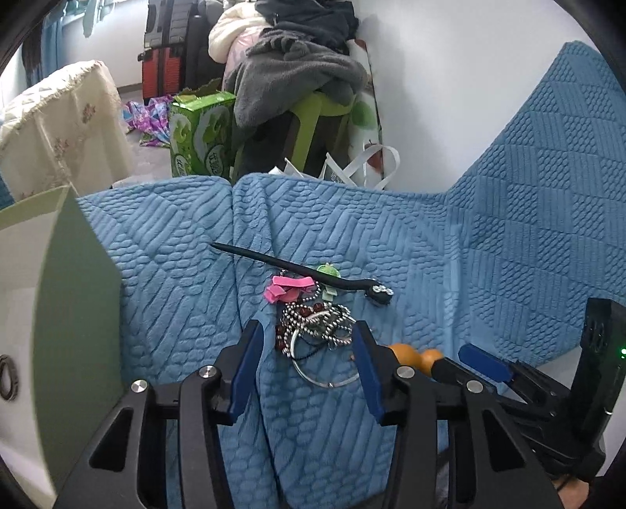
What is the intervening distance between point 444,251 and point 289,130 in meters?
0.494

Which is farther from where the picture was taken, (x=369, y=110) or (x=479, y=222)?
(x=369, y=110)

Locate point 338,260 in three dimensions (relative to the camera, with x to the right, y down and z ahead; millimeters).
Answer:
(32, -2, 247)

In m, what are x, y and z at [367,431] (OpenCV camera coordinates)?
(0.050, 0.139, 0.160)

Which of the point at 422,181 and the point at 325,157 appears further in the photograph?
the point at 325,157

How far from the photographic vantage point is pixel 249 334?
0.099 meters

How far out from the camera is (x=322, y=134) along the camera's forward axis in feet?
2.000

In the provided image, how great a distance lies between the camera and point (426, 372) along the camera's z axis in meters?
0.180

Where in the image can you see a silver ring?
[316,325]

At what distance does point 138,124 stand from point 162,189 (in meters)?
1.085

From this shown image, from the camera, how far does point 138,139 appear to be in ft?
2.882

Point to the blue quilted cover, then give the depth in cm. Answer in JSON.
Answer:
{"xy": [391, 234], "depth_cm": 30.0}

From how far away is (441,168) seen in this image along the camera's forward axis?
1.580 feet

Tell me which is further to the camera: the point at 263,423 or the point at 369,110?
the point at 369,110

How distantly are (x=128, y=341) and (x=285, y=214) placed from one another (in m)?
0.201

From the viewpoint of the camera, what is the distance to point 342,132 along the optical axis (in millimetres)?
692

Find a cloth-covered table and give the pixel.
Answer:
(62,129)

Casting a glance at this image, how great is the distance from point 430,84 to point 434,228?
0.434 metres

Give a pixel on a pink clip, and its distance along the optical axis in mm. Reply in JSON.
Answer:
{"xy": [291, 293], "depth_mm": 197}

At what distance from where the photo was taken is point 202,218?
22.4 centimetres

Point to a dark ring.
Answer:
(7, 376)

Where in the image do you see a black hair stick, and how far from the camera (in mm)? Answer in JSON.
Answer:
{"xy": [297, 270], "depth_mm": 212}

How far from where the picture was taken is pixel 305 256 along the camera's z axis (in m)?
0.236
